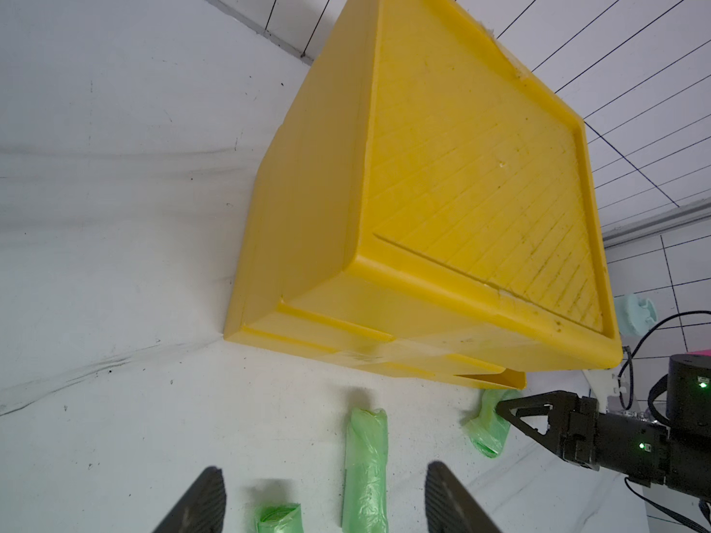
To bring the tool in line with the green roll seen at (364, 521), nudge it right.
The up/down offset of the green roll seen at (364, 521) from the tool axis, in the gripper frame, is two hundred twenty-five millimetres down.
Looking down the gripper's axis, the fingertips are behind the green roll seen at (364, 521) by one hundred sixteen millimetres.
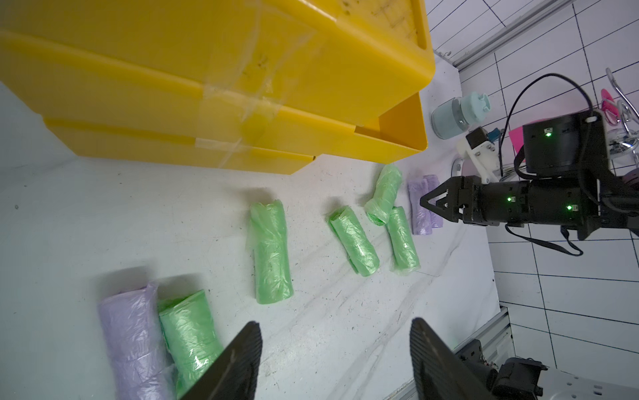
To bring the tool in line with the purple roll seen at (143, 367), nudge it left.
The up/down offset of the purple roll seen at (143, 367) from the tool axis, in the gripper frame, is one hundred eight millimetres down.
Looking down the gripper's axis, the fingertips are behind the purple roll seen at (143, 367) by forty-three millimetres.
